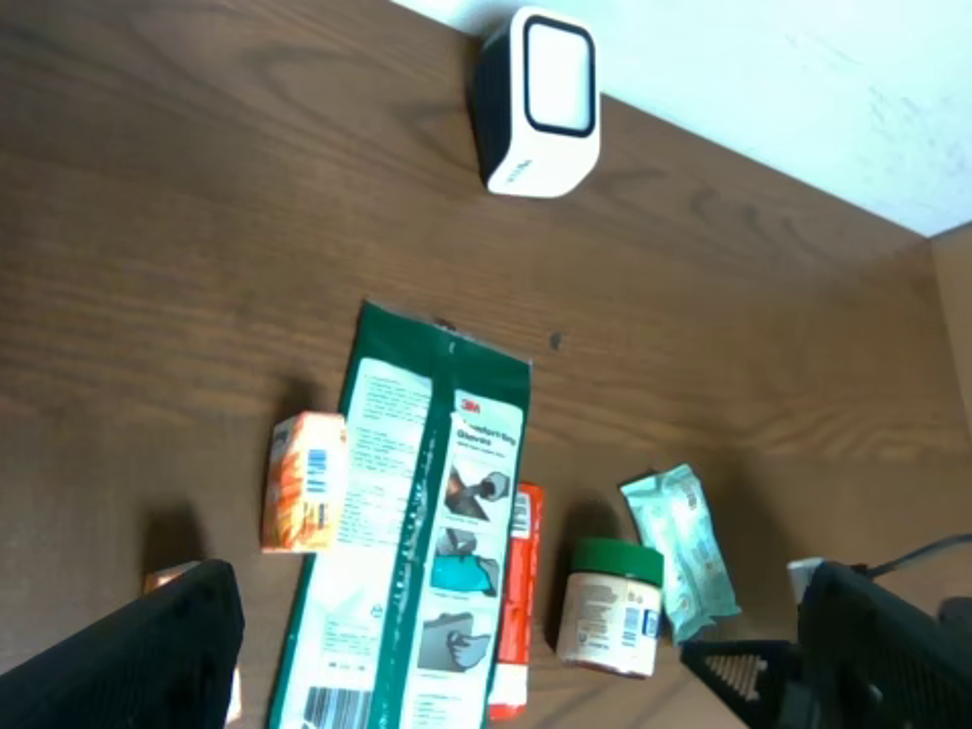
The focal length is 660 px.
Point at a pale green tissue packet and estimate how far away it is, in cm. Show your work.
Location: (665, 497)
Endpoints: (656, 474), (709, 625)
Size in pixels = √((709 − 656)² + (625 − 474)²) = 160 px
Actual size ≈ 13.2 cm
Distance = focal length × actual size / size in pixels = 660 × 13.2 / 160 = 54.5 cm
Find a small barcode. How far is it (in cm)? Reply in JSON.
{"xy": [521, 529], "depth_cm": 46.9}
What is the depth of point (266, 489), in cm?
38.6
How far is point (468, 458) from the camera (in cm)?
45.2
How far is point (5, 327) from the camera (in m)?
0.334
